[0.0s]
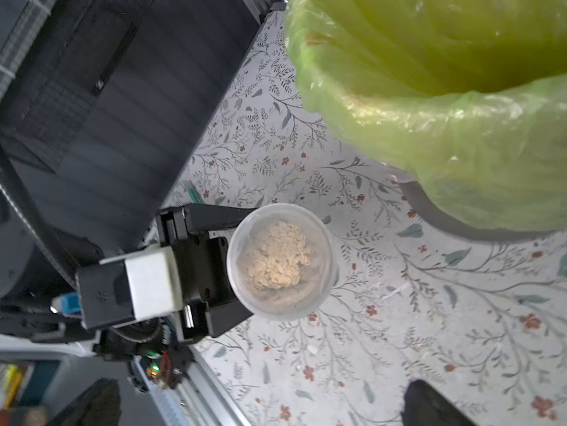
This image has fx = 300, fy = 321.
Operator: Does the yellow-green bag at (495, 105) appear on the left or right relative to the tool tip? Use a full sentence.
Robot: In the photo, the yellow-green bag at (495, 105) is found to the right of the gripper.
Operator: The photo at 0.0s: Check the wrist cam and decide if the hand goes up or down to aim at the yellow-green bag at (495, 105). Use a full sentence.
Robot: In the camera picture, the vertical way to aim at the yellow-green bag at (495, 105) is up.
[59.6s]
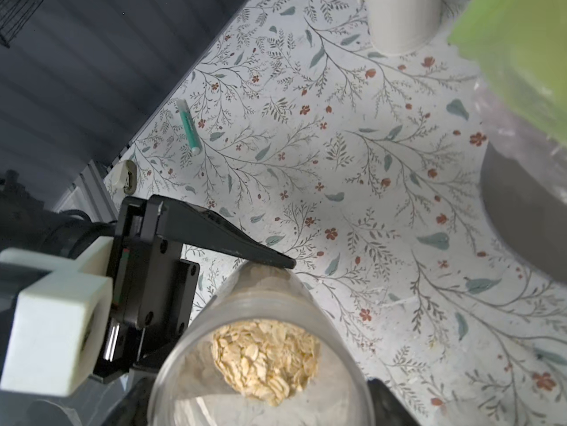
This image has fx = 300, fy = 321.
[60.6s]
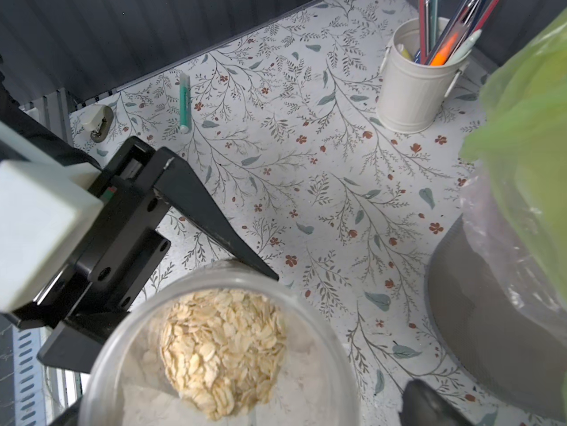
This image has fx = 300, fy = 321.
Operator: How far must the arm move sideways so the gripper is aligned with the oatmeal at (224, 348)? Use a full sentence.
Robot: The left-right offset of the oatmeal at (224, 348) with respect to the end effector is 18 mm left.
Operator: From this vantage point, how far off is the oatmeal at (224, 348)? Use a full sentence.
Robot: The oatmeal at (224, 348) is at a depth of 127 mm.
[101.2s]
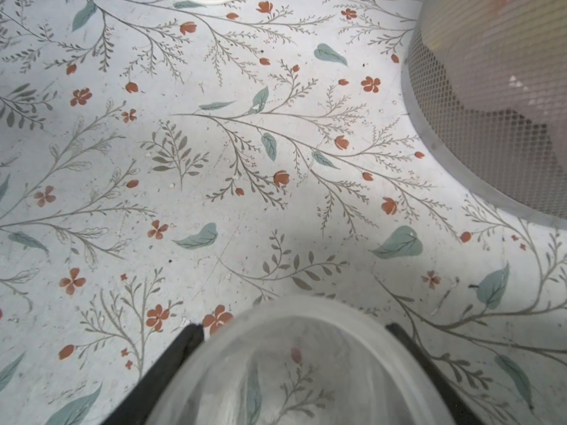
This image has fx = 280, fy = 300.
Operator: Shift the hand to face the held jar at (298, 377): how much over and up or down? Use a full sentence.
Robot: Lining up the fingers on the held jar at (298, 377) means moving them 0 mm right and 68 mm down.
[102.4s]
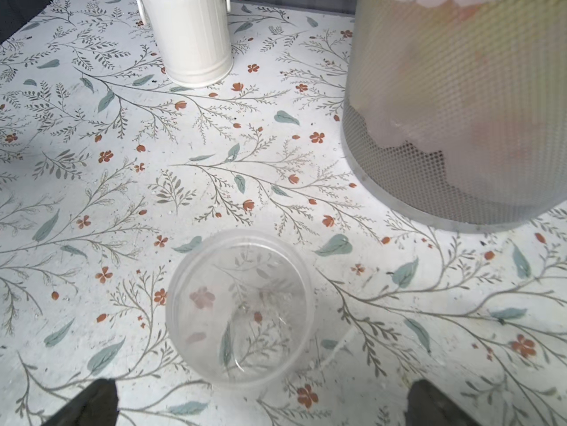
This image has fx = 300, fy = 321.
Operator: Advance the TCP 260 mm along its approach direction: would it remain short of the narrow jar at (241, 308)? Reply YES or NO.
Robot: NO
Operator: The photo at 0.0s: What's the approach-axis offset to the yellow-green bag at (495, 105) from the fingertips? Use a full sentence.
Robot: For the fingertips to be even with the yellow-green bag at (495, 105), the arm must advance 79 mm.
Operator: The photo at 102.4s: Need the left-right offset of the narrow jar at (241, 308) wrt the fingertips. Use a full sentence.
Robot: The lateral move that lines the hand up with the narrow jar at (241, 308) is 20 mm left.
